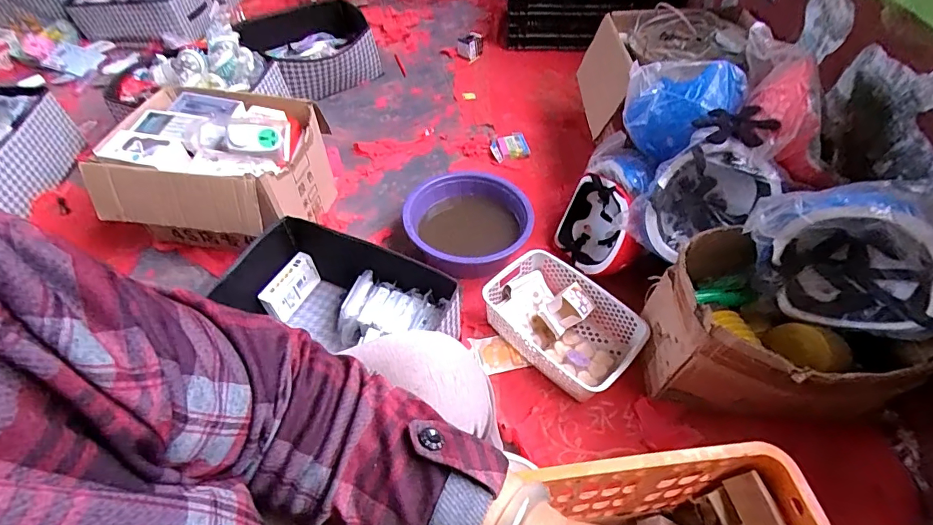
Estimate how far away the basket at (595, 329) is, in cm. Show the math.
Opposite edges: (498, 272), (624, 372)
Real span ≈ 32.4 cm
Apparent span = √((624 − 498)² + (372 − 272)²) = 161 px
Focal length ≈ 450 px
Distance = focal length × real span / apparent span = 450 × 32.4 / 161 = 90.6 cm
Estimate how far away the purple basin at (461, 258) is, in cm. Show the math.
Opposite edges: (402, 223), (534, 223)
Real span ≈ 30.9 cm
Apparent span = 534 − 402 = 132 px
Distance = focal length × real span / apparent span = 450 × 30.9 / 132 = 105.3 cm
